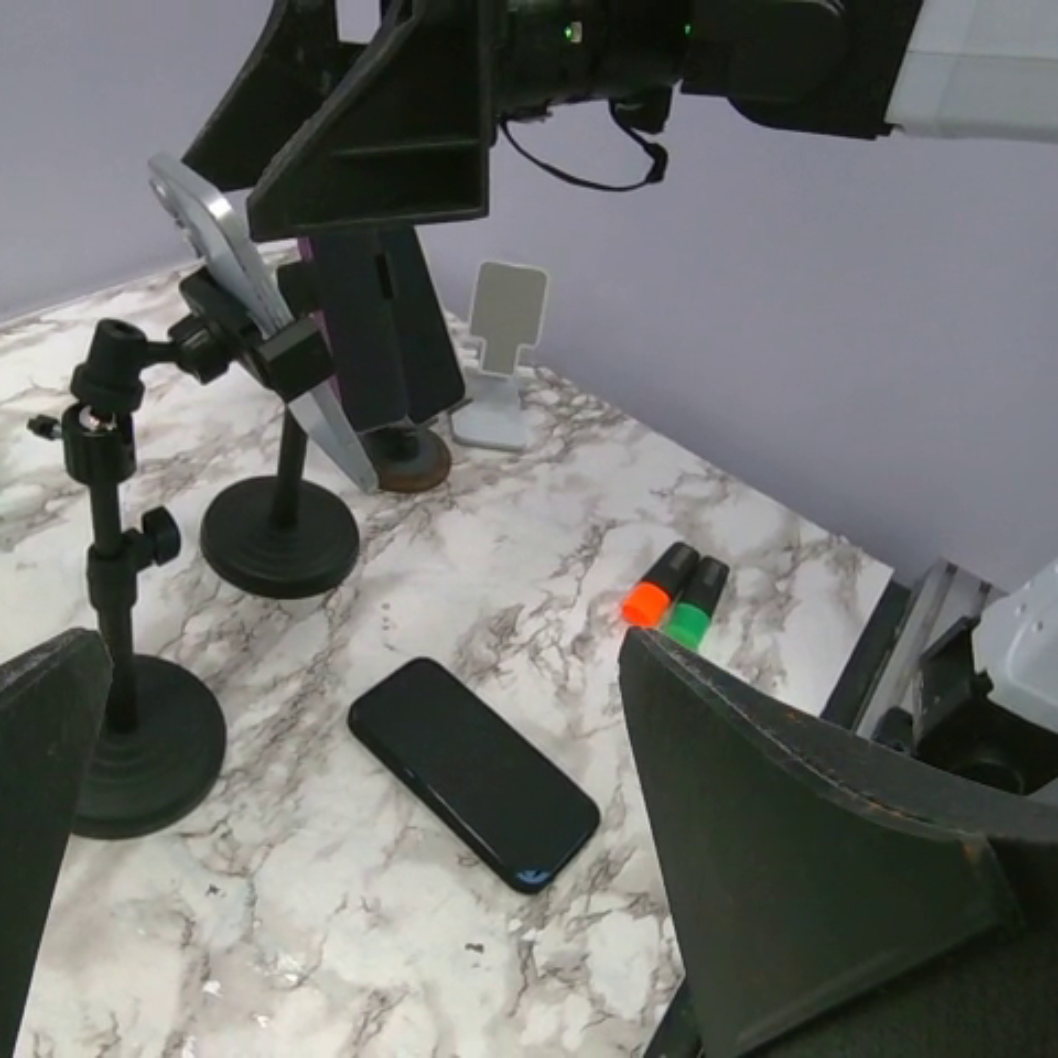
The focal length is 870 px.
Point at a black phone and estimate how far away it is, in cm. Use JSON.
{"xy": [466, 761], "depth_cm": 50.4}
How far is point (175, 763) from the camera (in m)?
0.464
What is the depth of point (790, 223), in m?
0.700
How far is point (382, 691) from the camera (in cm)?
52.9
